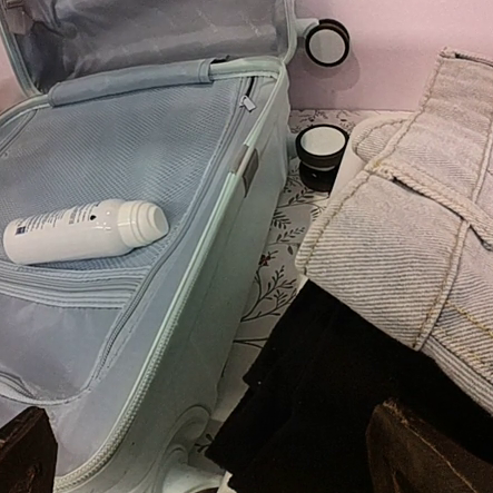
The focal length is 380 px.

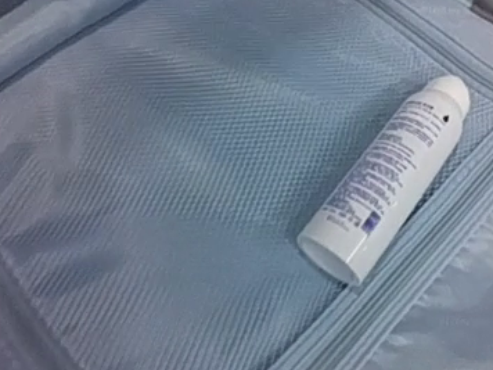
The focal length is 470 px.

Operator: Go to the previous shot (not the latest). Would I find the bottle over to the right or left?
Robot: left
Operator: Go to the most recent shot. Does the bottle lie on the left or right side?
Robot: right
